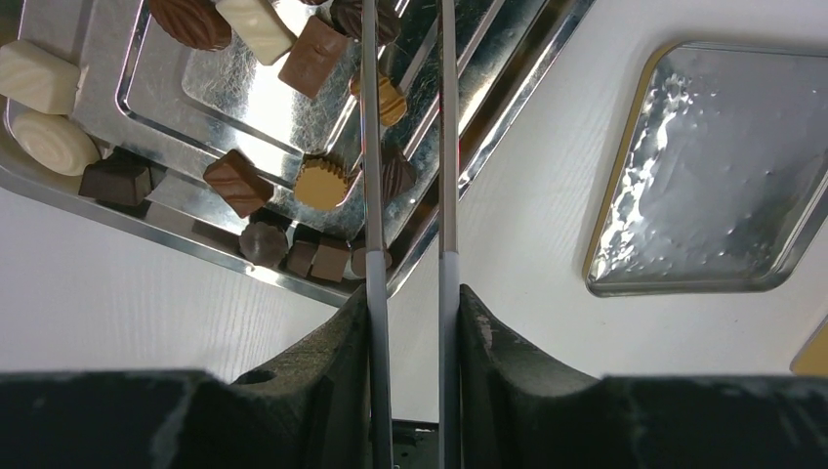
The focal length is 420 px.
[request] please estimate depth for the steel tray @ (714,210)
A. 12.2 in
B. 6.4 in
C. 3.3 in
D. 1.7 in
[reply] A
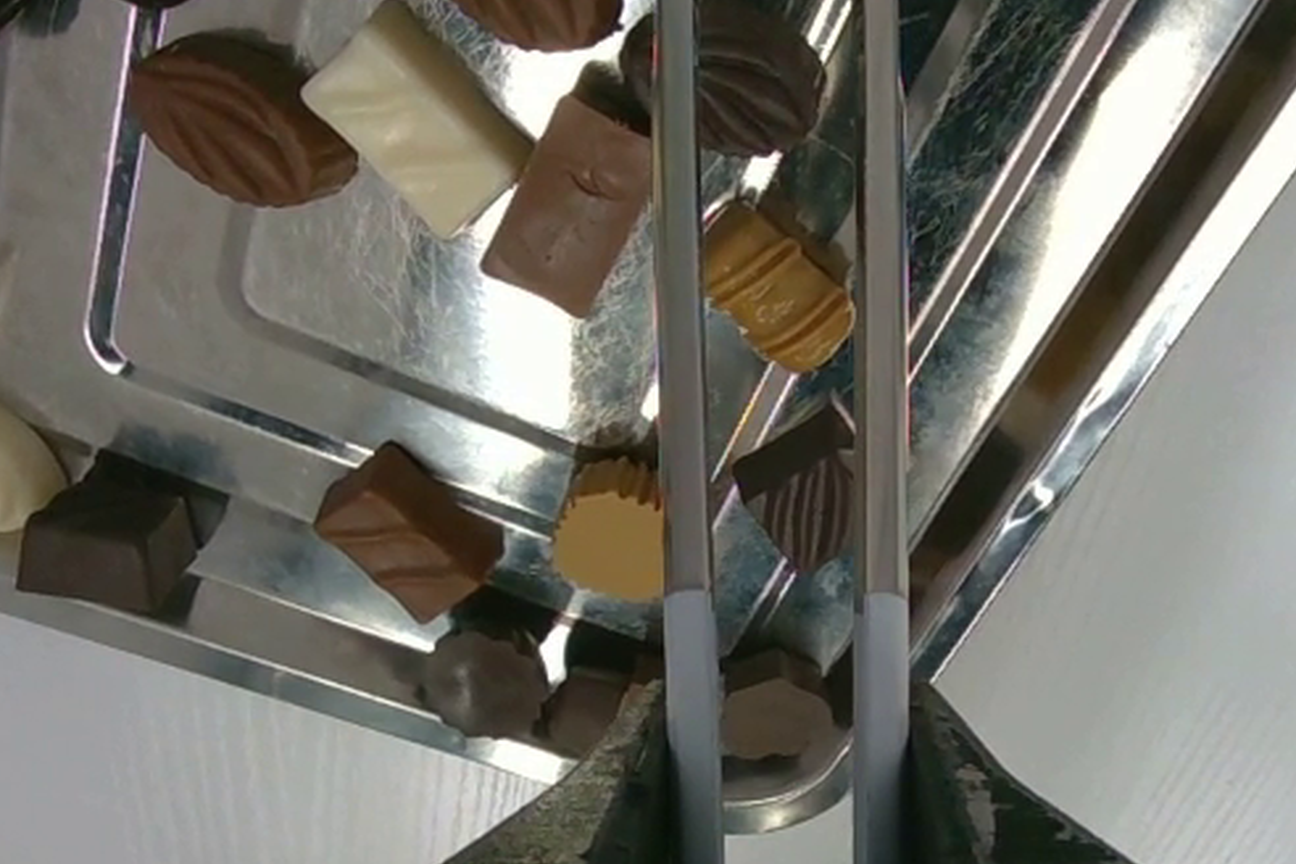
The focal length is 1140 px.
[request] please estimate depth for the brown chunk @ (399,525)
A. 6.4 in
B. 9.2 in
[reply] B
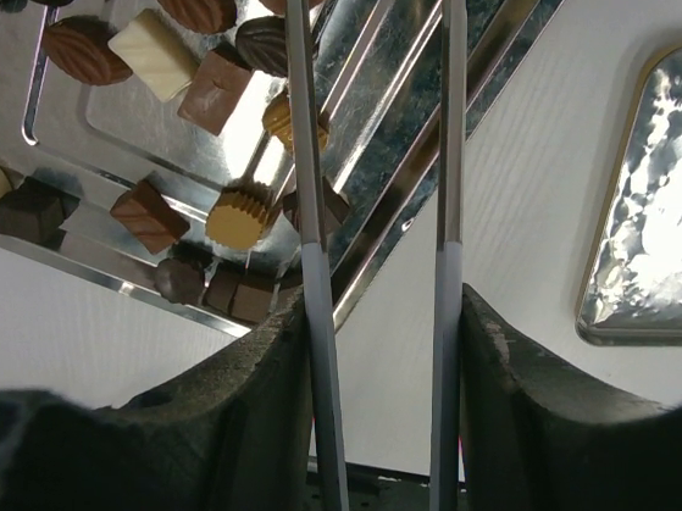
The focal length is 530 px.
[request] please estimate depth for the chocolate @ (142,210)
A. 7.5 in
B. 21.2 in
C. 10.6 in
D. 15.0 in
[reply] C
